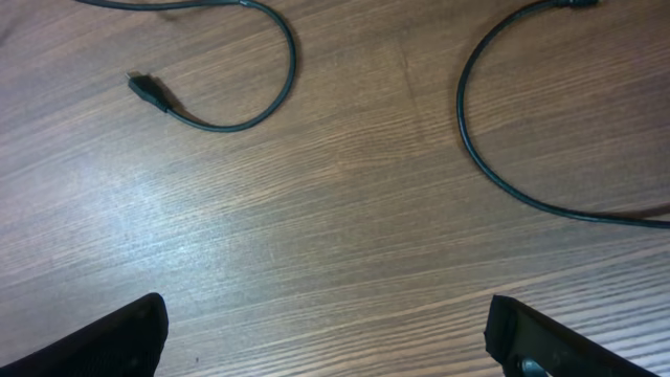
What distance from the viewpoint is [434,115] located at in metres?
0.28

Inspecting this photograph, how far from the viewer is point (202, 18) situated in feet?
1.05

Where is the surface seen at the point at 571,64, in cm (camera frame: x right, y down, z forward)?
(19.0, -9.8, 26.6)

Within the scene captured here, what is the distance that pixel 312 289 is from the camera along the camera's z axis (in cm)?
28.8

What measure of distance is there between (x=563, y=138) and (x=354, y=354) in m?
0.24

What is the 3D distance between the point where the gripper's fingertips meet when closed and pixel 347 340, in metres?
0.21

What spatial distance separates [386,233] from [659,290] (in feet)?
0.66

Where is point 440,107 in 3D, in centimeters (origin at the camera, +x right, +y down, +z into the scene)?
(9.0, -6.6, 28.0)

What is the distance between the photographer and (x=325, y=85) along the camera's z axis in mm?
297

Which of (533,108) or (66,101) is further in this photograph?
(66,101)

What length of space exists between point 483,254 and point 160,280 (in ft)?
0.93

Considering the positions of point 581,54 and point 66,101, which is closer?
point 581,54

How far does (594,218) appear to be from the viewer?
255 millimetres

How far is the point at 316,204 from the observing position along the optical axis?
0.29 metres

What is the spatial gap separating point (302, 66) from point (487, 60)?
0.16 m

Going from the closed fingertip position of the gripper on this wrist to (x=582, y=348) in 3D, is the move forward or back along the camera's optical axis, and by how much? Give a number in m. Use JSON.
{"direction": "back", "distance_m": 0.030}

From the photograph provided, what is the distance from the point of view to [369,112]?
28.9cm

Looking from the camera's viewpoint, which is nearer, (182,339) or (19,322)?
(182,339)

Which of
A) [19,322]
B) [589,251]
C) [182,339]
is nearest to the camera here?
[589,251]

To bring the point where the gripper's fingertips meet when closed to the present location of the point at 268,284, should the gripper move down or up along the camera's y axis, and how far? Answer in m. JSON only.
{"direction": "down", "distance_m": 0.049}

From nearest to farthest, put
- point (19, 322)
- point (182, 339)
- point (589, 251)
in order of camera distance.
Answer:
point (589, 251), point (182, 339), point (19, 322)

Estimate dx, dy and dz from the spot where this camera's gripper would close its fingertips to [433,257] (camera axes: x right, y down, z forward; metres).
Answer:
(0.083, 0.021, 0.179)

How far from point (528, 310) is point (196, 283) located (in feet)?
0.94

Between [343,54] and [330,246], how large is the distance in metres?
0.17

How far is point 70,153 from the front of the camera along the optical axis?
0.33 metres

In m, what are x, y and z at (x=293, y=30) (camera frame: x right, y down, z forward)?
(-0.034, -0.141, 0.304)

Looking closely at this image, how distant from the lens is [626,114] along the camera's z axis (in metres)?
0.26
